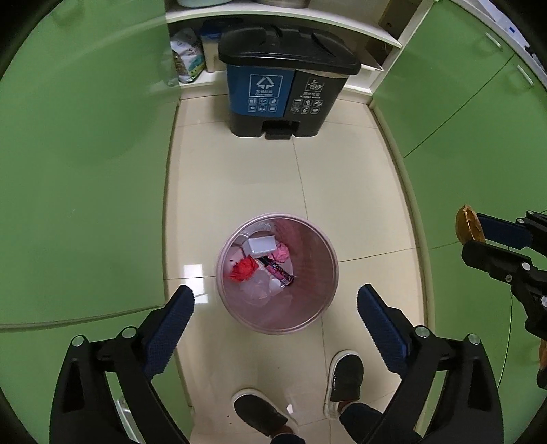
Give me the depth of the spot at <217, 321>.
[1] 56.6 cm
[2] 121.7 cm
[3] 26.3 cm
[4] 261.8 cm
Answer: 1
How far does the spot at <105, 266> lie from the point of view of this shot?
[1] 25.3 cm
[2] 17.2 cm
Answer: 1
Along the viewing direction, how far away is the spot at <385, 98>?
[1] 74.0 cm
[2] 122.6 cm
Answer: 1
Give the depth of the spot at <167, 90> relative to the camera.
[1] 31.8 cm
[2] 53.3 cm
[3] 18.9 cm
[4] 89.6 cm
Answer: 2
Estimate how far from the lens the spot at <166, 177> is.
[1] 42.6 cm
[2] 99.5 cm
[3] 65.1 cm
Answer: 3
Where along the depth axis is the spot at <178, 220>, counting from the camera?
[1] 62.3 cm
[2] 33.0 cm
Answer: 1
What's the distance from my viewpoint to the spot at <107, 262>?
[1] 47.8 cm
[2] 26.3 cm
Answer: 2
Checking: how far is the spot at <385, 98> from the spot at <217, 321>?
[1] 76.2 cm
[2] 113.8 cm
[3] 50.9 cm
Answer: 2
